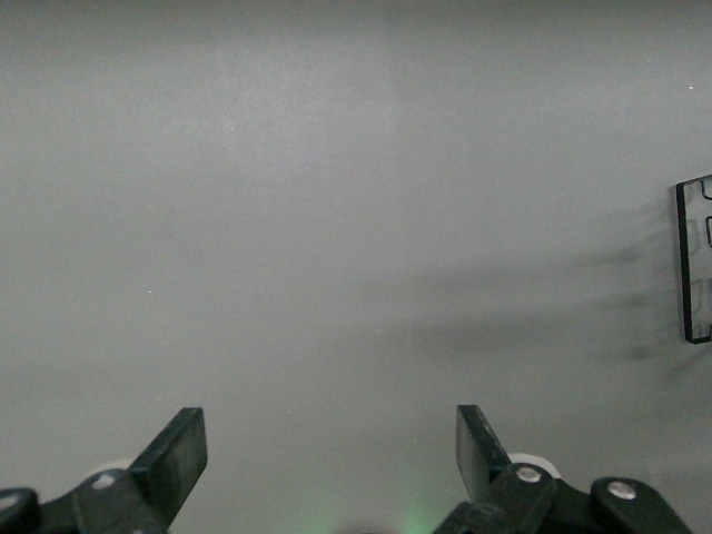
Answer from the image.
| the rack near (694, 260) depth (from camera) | 58.0 cm. |
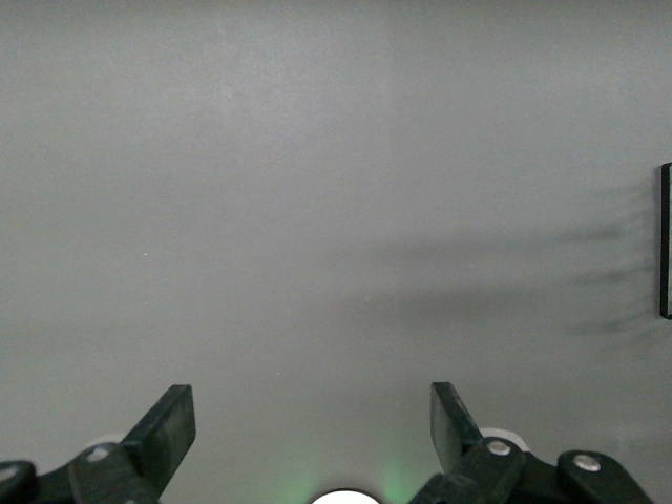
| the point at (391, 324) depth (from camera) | 60.6 cm. |
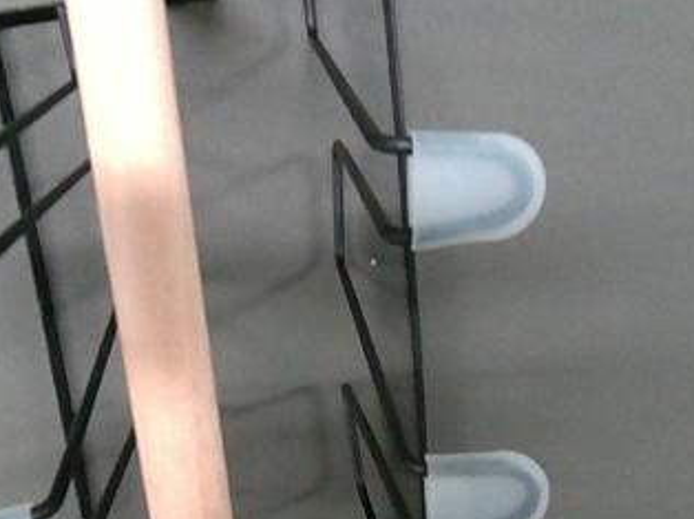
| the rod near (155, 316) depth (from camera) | 12.4 cm. |
